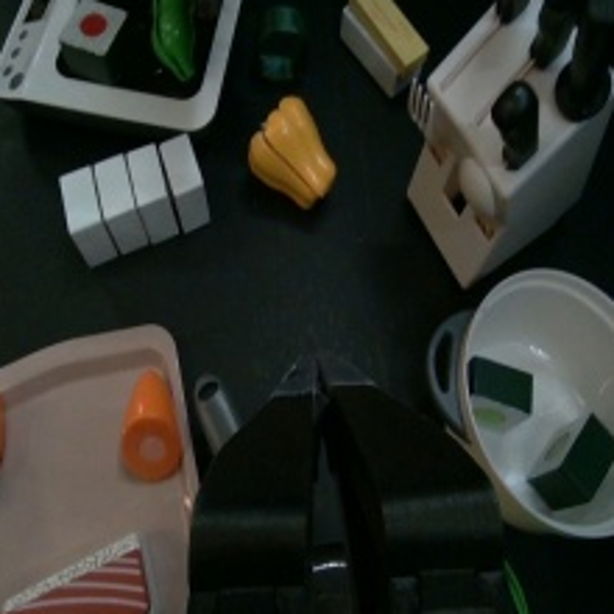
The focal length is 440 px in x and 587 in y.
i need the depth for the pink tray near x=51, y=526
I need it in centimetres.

24.8 cm.

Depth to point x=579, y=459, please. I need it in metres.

0.241 m.

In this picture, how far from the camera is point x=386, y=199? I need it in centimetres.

34.2 cm.

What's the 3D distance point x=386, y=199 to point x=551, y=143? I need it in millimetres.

121 mm.

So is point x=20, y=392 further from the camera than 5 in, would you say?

Yes.

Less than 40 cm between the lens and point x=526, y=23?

Yes.

